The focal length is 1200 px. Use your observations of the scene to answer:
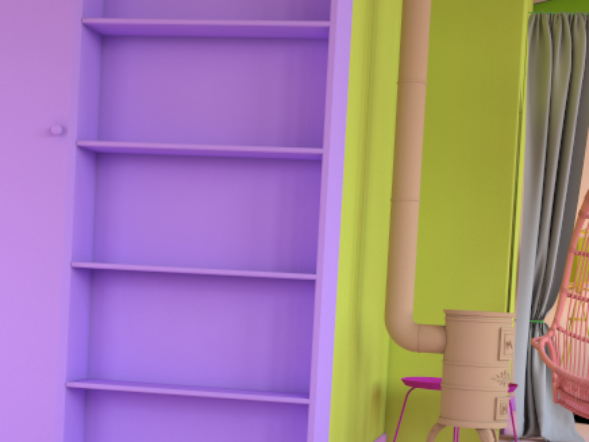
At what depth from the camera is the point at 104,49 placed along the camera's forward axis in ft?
16.3

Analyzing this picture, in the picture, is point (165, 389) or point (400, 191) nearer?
point (165, 389)

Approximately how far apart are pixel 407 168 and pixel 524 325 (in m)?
2.78

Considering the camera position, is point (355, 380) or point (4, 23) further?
point (355, 380)

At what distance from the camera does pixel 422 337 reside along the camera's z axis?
5149 mm

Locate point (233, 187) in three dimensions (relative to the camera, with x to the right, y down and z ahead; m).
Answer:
(-0.24, -0.13, 4.83)

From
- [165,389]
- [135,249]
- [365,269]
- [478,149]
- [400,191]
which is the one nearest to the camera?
[165,389]

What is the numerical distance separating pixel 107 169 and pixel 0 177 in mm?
432

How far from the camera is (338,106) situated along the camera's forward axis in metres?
4.65

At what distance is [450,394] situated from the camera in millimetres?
5063

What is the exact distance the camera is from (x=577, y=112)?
792 centimetres

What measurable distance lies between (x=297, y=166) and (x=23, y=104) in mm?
1093

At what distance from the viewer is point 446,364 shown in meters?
5.11

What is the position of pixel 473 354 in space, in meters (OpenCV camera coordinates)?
(0.76, 0.56, 5.02)

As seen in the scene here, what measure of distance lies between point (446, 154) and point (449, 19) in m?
0.73

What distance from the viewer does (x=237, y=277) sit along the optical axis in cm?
481

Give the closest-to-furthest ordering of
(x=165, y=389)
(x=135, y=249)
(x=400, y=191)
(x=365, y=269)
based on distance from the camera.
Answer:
(x=165, y=389) → (x=135, y=249) → (x=400, y=191) → (x=365, y=269)

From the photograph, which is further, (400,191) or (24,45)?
(400,191)

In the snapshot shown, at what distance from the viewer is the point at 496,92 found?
6.60 metres

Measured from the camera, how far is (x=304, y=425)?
4.71 meters

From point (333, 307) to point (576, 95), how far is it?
145 inches

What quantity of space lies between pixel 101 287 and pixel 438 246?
2319 mm

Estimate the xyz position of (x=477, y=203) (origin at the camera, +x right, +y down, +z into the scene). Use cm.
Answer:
(100, -9, 658)
